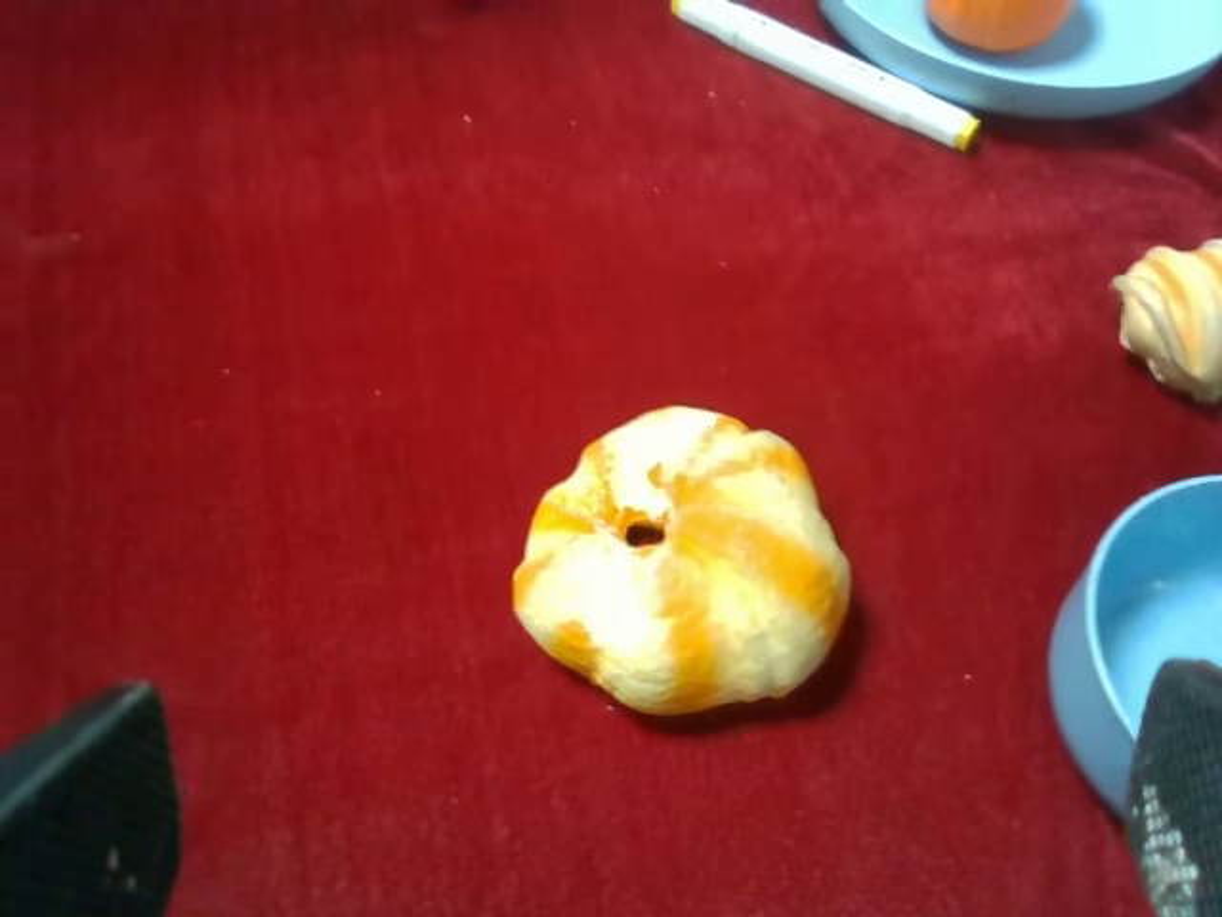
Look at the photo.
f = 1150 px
**how wide is the bread roll, more than 200 millimetres? Write 1 for yes and 0 for no.**
0

